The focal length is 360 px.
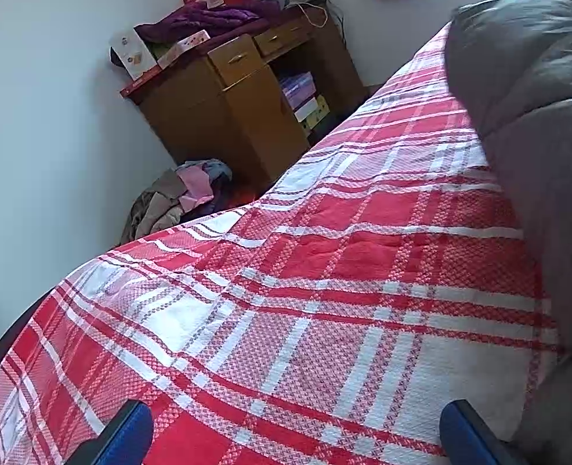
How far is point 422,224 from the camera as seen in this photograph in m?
0.18

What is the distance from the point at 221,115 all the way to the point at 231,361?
1.40 meters

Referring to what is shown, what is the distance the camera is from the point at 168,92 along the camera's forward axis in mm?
1462

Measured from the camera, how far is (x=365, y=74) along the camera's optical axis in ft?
7.04

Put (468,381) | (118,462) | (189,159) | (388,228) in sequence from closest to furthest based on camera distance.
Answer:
(118,462), (468,381), (388,228), (189,159)

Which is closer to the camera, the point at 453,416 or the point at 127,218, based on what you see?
the point at 453,416

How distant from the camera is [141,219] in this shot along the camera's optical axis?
4.756 feet

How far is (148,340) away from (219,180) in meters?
1.42

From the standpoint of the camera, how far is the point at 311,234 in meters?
0.22

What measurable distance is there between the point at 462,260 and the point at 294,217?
124 mm

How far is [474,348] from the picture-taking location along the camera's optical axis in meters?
0.11

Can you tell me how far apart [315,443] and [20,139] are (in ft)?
5.39

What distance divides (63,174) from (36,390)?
141.9cm

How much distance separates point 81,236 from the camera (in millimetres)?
1416

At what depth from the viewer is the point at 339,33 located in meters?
1.95

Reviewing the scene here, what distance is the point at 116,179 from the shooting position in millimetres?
1558

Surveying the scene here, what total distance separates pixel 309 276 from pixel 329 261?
14mm

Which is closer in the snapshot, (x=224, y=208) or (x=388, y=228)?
(x=388, y=228)

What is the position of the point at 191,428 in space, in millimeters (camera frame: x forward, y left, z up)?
(134, 42, -83)

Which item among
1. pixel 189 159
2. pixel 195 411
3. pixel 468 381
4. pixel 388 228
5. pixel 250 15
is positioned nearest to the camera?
pixel 468 381

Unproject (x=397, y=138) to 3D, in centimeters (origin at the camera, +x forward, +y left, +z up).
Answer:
(28.3, -9.2, 8.1)

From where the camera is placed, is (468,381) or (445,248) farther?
(445,248)

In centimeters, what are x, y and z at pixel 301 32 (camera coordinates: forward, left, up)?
(170.2, -7.5, 108.1)
